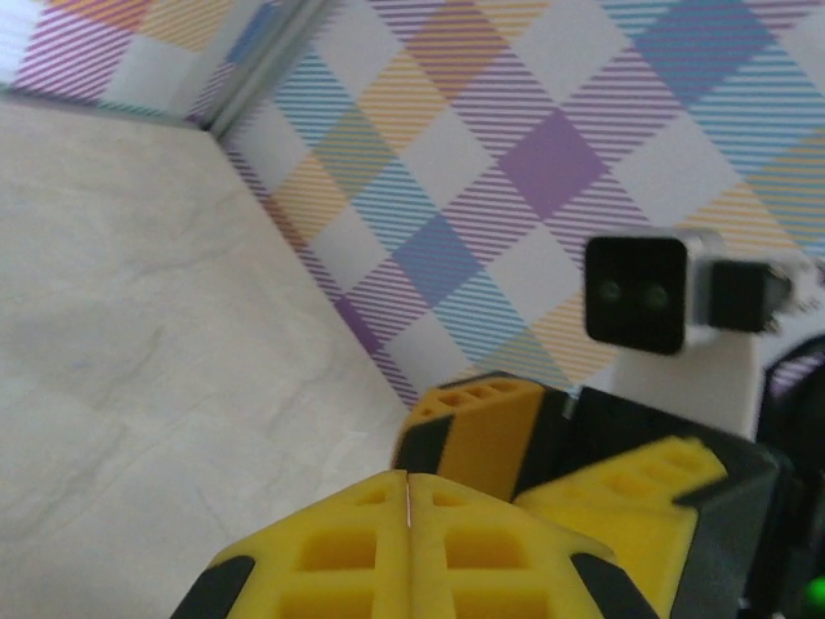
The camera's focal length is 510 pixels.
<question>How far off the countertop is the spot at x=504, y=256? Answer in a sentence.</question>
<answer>The spot at x=504, y=256 is 191 mm above the countertop.</answer>
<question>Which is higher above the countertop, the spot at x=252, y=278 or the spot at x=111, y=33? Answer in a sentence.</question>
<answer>The one that's higher is the spot at x=111, y=33.</answer>
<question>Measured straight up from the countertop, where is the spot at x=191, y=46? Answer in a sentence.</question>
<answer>Relative to the countertop, the height of the spot at x=191, y=46 is 85 mm.</answer>
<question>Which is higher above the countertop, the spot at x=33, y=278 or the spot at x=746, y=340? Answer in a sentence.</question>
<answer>Of the spot at x=33, y=278 and the spot at x=746, y=340, the spot at x=746, y=340 is higher.</answer>
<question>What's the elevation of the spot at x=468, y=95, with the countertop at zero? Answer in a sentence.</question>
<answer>Measured up from the countertop, the spot at x=468, y=95 is at 273 mm.</answer>
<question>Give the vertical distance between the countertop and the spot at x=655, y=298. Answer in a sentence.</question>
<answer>Relative to the countertop, the height of the spot at x=655, y=298 is 322 mm.</answer>
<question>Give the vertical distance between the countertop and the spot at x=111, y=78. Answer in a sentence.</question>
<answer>Measured up from the countertop, the spot at x=111, y=78 is at 21 mm.</answer>
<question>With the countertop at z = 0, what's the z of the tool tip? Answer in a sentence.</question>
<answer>The fingertips are 274 mm off the countertop.</answer>
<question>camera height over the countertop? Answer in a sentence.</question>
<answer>The camera is 334 mm above the countertop.</answer>
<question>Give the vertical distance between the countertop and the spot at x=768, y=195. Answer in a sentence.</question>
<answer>The spot at x=768, y=195 is 435 mm above the countertop.</answer>
